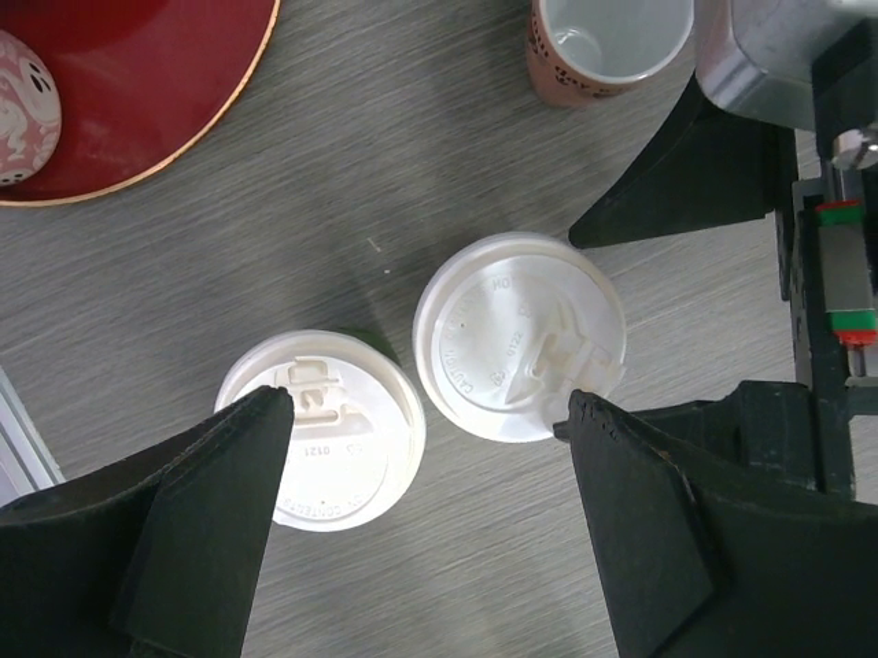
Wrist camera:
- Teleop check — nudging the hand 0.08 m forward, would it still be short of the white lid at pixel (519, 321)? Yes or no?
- no
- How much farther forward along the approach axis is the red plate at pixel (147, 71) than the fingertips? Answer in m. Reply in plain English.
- Around 0.229 m to go.
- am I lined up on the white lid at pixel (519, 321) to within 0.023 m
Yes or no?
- no
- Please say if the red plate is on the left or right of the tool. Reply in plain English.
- Left!
